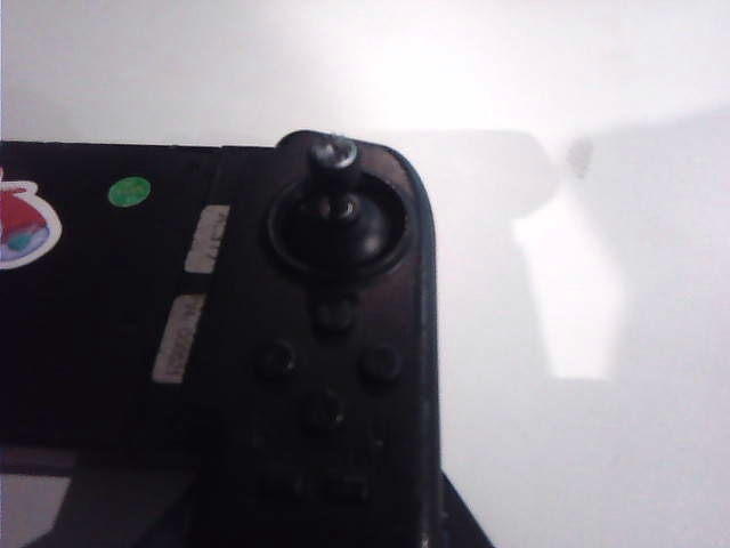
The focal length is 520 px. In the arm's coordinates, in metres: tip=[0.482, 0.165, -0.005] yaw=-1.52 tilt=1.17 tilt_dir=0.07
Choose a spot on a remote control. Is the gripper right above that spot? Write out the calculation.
Remote control: pixel (221, 308)
Going straight down, the gripper lands at: (323, 474)
Offset right in the image ≈ -0.019 m
Offset up in the image ≈ 0.025 m
Image right, in the arm's axes = (cos(yaw), sin(yaw)) = (cos(-1.52), sin(-1.52)) = (0.051, -0.999)
Image up, in the arm's axes = (-sin(yaw), cos(yaw)) = (0.999, 0.051)
Move = offset right × image right + offset up × image up = -0.019 × (0.051, -0.999) + 0.025 × (0.999, 0.051) = (0.024, 0.020) m
Goal = tip + move = (0.482, 0.165) + (0.024, 0.020) = (0.506, 0.185) m
Distance to move = √(0.024² + 0.020²) = 0.031 m
Lined up (within 0.02 m)? 0.031 ≥ 0.02, so no
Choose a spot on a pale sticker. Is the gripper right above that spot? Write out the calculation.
Pale sticker: pixel (180, 328)
Going straight down, the gripper lands at: (323, 474)
Offset right in the image ≈ -0.030 m
Offset up in the image ≈ 0.026 m
Image right, in the arm's axes = (cos(yaw), sin(yaw)) = (cos(-1.52), sin(-1.52)) = (0.051, -0.999)
Image up, in the arm's axes = (-sin(yaw), cos(yaw)) = (0.999, 0.051)
Move = offset right × image right + offset up × image up = -0.030 × (0.051, -0.999) + 0.026 × (0.999, 0.051) = (0.024, 0.031) m
Goal = tip + move = (0.482, 0.165) + (0.024, 0.031) = (0.506, 0.196) m
Distance to move = √(0.024² + 0.031²) = 0.039 m
Lined up (within 0.02 m)? 0.039 ≥ 0.02, so no
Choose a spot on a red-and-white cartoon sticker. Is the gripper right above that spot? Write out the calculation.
Red-and-white cartoon sticker: pixel (29, 219)
Going straight down, the gripper lands at: (323, 474)
Offset right in the image ≈ -0.072 m
Offset up in the image ≈ 0.054 m
Image right, in the arm's axes = (cos(yaw), sin(yaw)) = (cos(-1.52), sin(-1.52)) = (0.051, -0.999)
Image up, in the arm's axes = (-sin(yaw), cos(yaw)) = (0.999, 0.051)
Move = offset right × image right + offset up × image up = -0.072 × (0.051, -0.999) + 0.054 × (0.999, 0.051) = (0.050, 0.075) m
Goal = tip + move = (0.482, 0.165) + (0.050, 0.075) = (0.532, 0.240) m
Distance to move = √(0.050² + 0.075²) = 0.090 m
Lined up (within 0.02 m)? 0.090 ≥ 0.02, so no
